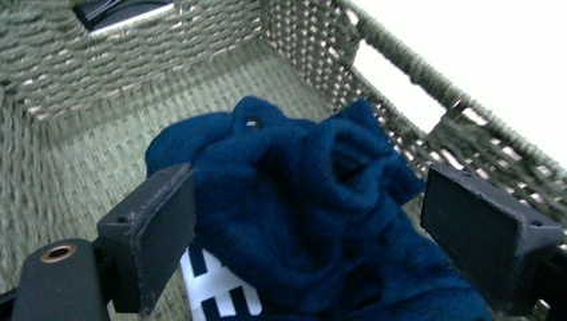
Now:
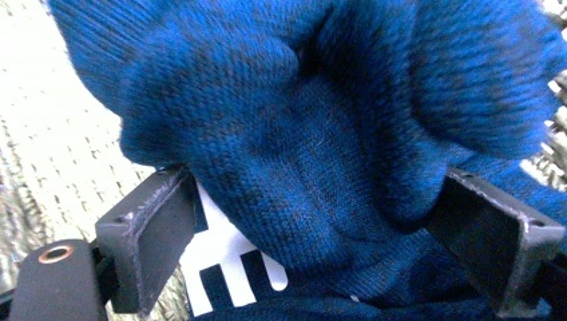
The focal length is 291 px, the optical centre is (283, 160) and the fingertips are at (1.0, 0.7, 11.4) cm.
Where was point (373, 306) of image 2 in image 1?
[320, 316]
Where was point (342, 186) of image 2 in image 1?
[288, 238]
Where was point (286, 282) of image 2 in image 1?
[261, 309]
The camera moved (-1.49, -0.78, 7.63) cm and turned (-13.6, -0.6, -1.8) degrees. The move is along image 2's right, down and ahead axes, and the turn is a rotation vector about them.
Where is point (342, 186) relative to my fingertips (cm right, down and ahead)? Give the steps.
Same point in image 1: (288, 238)
Lens distortion: small
With the camera's turn undone = (288, 238) rotated by (13.6, 0.6, 1.8) degrees = (290, 167)
Disparity in x = 290 − 342 = -52 px
Pixels from centre = 290 − 283 = 7 px
Depth = (focal length × move right − pixels from centre × move ahead) ÷ disparity = (291 × (-1.49) − 7 × 7.63) ÷ (-52) = (-433.59 − 53.41) ÷ (-52) = -487 ÷ (-52) = 9.4 cm
Right of the camera = (x − centre x) × depth ÷ focal length = (342 − 283) × 9.4 ÷ 291 = 1.9 cm
Down from the camera = (y − centre y) × depth ÷ focal length = (186 − 160) × 9.4 ÷ 291 = 0.8 cm
From the fingertips = (right, down, depth) − fingertips = (1.9, 0.8, 9.4) − (1.0, 0.7, 11.4) = (0.9, 0.1, -2.0) cm
Between the fingers? yes
